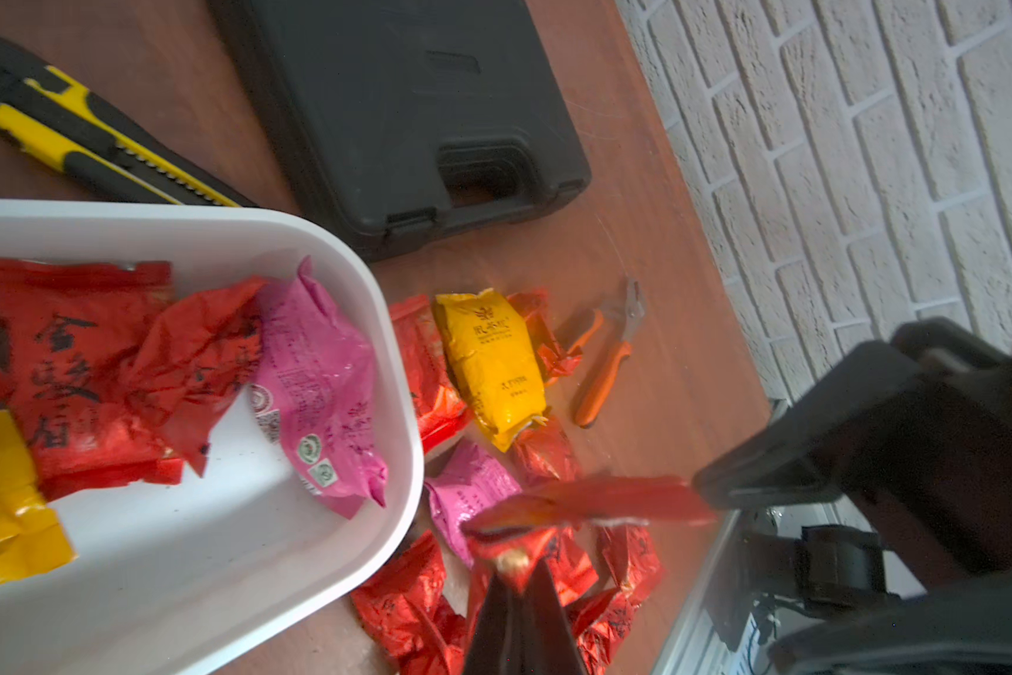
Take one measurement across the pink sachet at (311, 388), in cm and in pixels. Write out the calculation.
True span ≈ 6.2 cm
Edges: (251, 395), (373, 382)
Span in the image = sqrt((373 - 251)^2 + (395 - 382)^2) = 123 px
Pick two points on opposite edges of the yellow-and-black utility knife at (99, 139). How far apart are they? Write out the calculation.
True span ≈ 3.8 cm
Edges: (74, 178), (119, 110)
Span in the image = sqrt((119 - 74)^2 + (178 - 110)^2) = 82 px
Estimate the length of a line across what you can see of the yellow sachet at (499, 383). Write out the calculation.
True span ≈ 10.2 cm
Edges: (473, 295), (515, 436)
Span in the image = sqrt((515 - 473)^2 + (436 - 295)^2) = 147 px
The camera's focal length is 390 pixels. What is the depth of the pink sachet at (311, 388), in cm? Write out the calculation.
Depth = focal length * true span / span in the image = 390 * 6.2 / 123 = 19.7 cm
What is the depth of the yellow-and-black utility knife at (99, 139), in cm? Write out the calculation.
Depth = focal length * true span / span in the image = 390 * 3.8 / 82 = 18.1 cm
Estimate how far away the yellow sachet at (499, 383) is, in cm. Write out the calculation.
Depth = focal length * true span / span in the image = 390 * 10.2 / 147 = 27.1 cm
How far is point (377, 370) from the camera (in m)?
0.20
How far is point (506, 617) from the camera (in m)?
0.07
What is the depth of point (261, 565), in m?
0.20
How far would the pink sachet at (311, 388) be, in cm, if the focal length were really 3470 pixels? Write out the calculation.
Depth = focal length * true span / span in the image = 3470 * 6.2 / 123 = 174.9 cm
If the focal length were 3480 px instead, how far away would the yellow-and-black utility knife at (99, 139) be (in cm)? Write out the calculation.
Depth = focal length * true span / span in the image = 3480 * 3.8 / 82 = 161.3 cm
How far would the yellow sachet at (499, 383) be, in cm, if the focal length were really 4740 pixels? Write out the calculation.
Depth = focal length * true span / span in the image = 4740 * 10.2 / 147 = 328.9 cm
